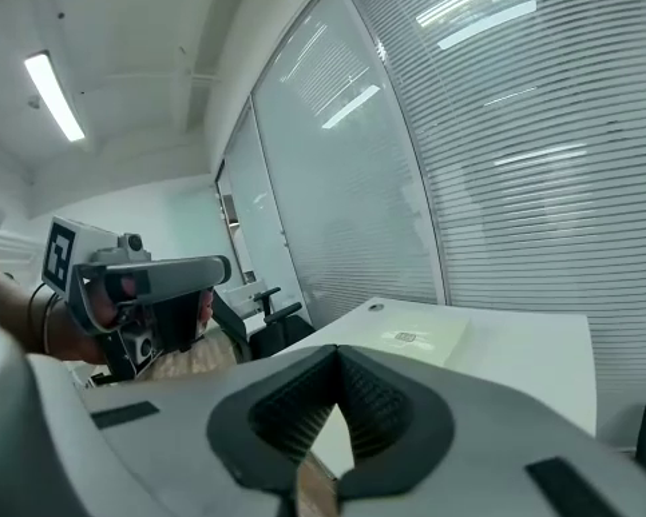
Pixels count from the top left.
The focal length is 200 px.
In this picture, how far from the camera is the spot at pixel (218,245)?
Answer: around 3.01 meters
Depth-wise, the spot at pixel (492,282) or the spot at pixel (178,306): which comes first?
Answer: the spot at pixel (178,306)
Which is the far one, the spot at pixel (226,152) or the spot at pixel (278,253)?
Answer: the spot at pixel (226,152)
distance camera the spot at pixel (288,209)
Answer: around 1.32 meters
